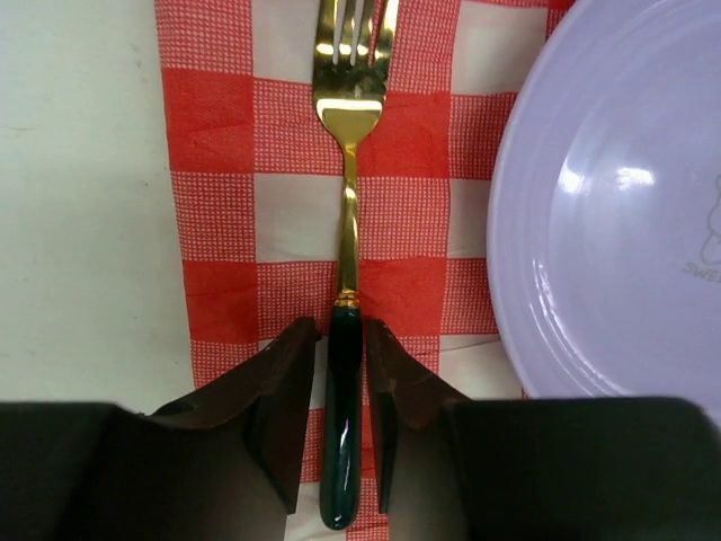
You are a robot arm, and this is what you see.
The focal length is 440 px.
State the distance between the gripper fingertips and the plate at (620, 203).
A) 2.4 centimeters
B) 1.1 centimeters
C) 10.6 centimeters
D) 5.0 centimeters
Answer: C)
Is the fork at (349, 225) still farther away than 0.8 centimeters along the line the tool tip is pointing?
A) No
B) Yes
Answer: B)
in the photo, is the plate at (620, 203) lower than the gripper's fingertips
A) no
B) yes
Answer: A)
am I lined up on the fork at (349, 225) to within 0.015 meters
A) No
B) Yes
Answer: A)
